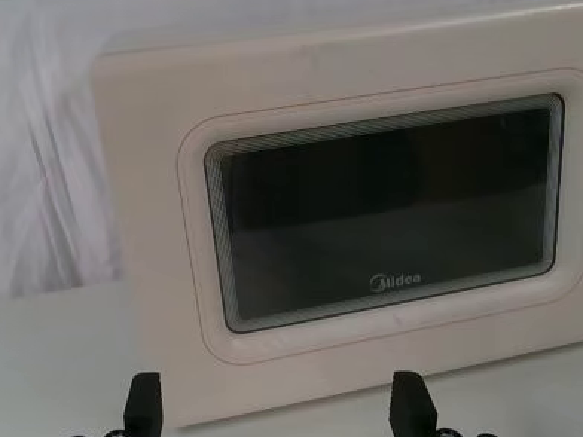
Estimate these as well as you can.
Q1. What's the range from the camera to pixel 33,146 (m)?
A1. 0.616 m

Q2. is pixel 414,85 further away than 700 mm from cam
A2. No

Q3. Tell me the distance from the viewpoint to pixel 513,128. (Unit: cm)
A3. 37.7 cm

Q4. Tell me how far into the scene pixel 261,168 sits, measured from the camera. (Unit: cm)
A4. 34.1 cm

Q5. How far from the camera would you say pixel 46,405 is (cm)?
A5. 44.3 cm

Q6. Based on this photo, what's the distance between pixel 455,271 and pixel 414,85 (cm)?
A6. 13.5 cm

